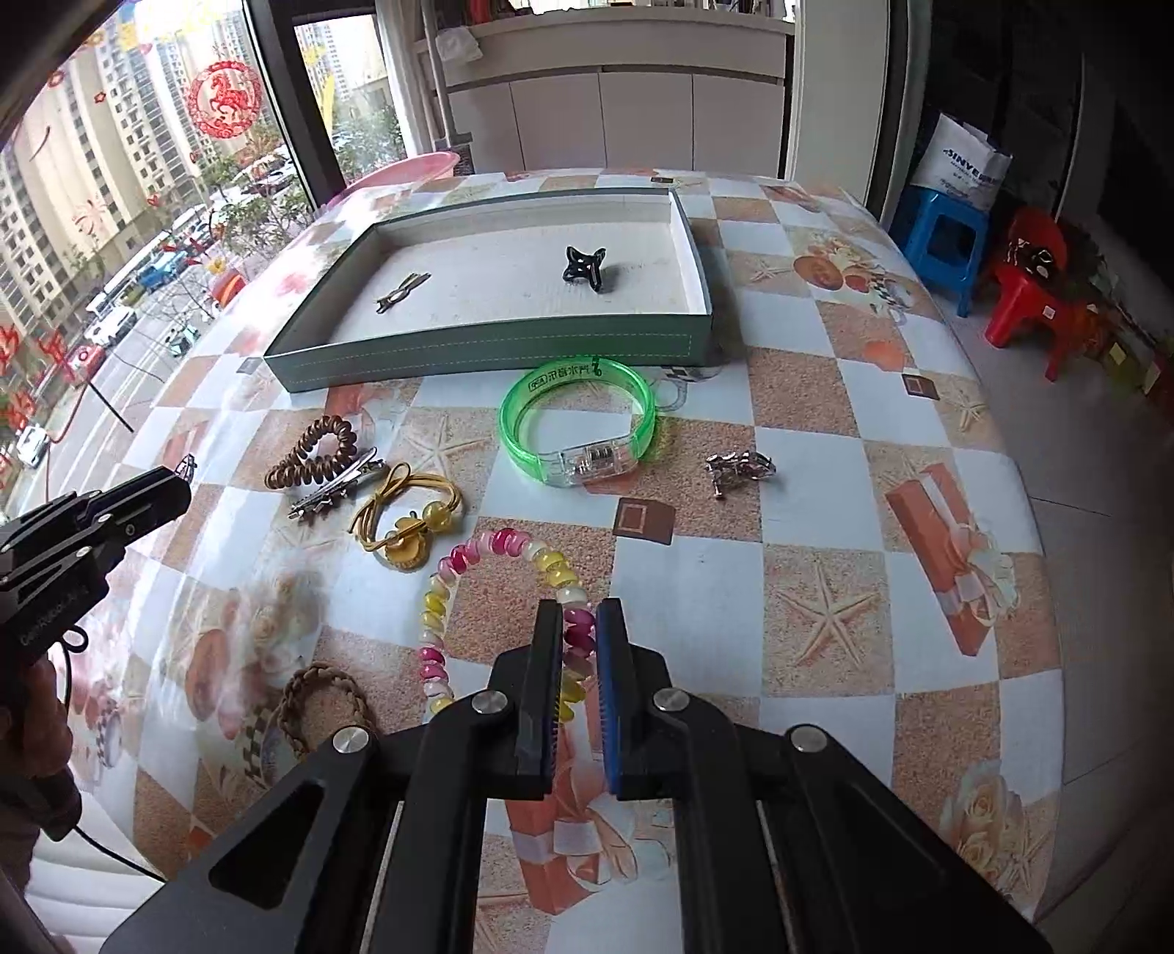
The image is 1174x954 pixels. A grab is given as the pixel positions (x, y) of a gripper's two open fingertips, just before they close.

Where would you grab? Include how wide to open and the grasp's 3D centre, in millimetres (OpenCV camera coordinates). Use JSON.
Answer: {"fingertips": [[736, 445], [742, 496]], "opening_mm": 28, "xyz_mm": [75, -14, 197]}

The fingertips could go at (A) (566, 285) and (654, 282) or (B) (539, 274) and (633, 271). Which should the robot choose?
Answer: B

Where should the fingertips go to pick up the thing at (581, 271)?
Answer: [[550, 279], [621, 272]]

